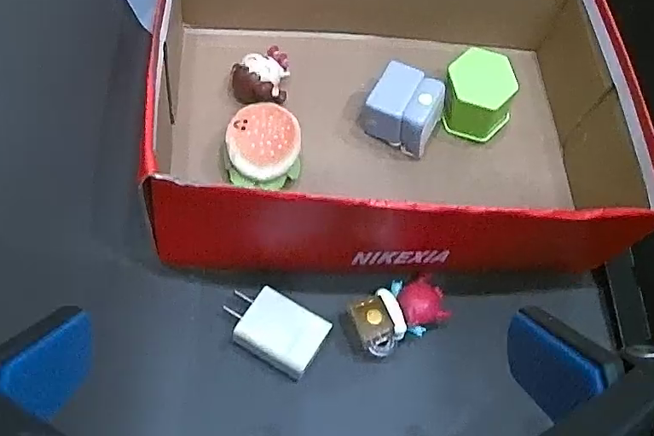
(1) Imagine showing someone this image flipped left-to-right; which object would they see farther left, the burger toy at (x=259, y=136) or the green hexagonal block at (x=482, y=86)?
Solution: the green hexagonal block
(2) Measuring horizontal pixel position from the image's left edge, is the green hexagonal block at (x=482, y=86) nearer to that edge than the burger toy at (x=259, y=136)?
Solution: no
